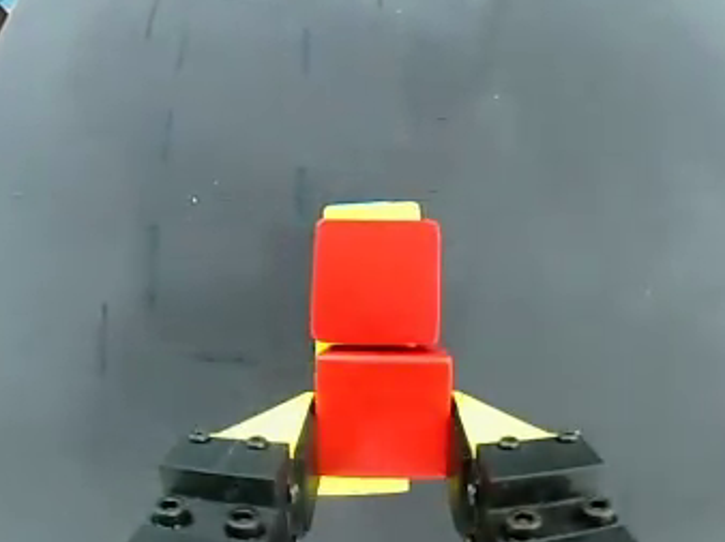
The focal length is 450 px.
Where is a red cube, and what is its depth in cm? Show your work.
Location: (376, 271)
Edge pixels: (314, 282), (438, 282)
Span in pixels = 438 - 314 = 124 px
Actual span ≈ 2.7 cm
Depth = focal length · actual span / span in pixels = 450 · 2.7 / 124 = 9.8 cm
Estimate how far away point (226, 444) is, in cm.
8.5
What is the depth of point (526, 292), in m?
0.226
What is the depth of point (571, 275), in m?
0.228
